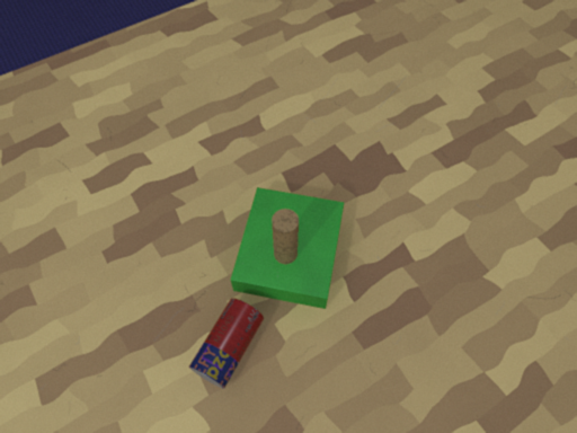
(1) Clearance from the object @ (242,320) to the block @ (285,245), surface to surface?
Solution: Around 0.4 in.
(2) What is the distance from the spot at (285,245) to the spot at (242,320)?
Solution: Around 2.1 in.
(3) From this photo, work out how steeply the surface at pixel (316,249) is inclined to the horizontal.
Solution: Around 0°.
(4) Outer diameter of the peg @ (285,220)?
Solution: Around 0.6 in.
